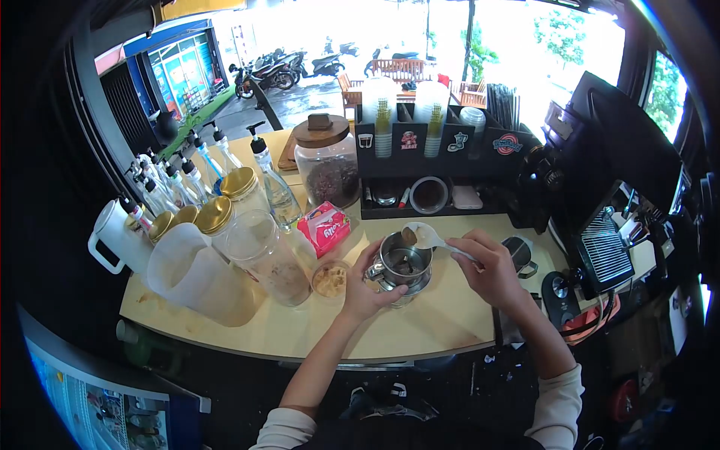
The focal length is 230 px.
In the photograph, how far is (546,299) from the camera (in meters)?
0.405

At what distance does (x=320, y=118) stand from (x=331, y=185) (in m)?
0.169

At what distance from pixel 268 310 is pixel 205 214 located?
0.238 metres

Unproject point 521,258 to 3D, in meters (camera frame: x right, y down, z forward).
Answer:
(0.336, 0.057, 0.409)

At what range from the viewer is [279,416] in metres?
0.248

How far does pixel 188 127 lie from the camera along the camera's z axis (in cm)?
343.8

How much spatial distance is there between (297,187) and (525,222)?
658 millimetres

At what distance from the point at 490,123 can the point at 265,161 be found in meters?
0.502

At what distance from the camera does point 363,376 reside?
1124mm

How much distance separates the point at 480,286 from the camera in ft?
0.888

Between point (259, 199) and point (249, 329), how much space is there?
11.19 inches

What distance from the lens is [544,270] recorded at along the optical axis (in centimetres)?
45.6

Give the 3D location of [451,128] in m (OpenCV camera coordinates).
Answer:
(0.174, -0.207, 0.405)

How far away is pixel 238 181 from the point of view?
55.0 cm

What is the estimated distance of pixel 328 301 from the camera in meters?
0.452

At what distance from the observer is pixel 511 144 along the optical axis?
0.422 metres

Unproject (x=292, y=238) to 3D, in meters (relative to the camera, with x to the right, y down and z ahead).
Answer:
(-0.180, 0.016, 0.555)
